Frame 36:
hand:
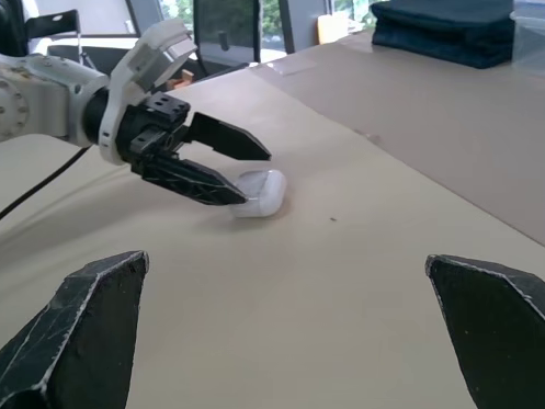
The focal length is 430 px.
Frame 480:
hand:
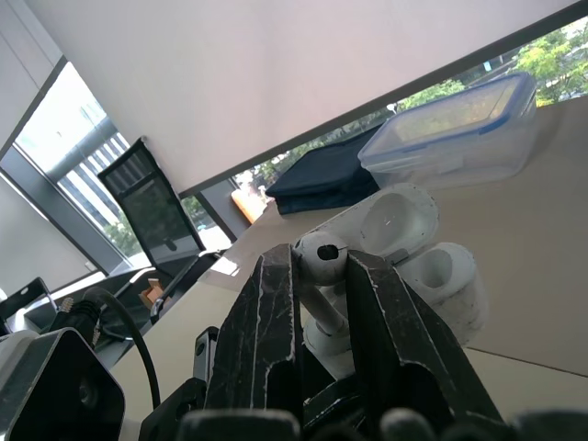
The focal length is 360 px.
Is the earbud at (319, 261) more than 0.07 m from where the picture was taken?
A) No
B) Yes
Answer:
B
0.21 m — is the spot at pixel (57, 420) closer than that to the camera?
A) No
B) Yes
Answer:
B
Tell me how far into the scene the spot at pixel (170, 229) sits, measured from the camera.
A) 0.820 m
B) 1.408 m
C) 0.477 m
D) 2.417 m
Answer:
B
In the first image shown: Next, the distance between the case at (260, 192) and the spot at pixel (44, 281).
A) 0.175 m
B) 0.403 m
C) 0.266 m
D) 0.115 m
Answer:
A
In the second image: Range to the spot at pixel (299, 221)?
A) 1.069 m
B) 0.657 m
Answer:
B
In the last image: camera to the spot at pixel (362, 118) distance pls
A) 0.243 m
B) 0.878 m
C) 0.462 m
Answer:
B
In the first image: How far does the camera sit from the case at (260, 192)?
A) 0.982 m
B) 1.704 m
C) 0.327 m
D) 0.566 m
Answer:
C
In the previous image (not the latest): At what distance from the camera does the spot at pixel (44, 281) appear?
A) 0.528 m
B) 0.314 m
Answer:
B
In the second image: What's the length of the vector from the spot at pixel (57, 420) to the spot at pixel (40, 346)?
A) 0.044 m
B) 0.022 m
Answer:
B
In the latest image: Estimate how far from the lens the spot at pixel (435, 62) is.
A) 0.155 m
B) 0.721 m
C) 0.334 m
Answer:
B
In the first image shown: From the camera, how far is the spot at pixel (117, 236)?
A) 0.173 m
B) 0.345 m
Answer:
B
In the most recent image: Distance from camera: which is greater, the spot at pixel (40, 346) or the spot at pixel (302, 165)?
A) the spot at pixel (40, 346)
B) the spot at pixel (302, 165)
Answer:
B
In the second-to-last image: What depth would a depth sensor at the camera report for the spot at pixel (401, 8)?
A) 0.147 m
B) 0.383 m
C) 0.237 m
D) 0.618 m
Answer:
D
